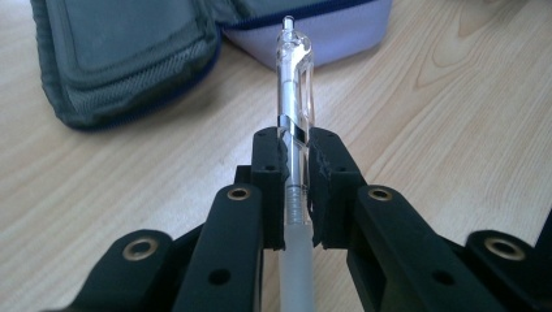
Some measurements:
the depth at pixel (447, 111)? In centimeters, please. approx. 18.4 cm
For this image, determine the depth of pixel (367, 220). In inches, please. approx. 2.7 in
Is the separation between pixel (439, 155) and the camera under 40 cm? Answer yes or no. yes
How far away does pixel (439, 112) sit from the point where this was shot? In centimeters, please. approx. 18.3 cm
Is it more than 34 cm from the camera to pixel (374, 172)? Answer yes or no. no
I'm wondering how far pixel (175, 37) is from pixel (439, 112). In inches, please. approx. 6.6 in
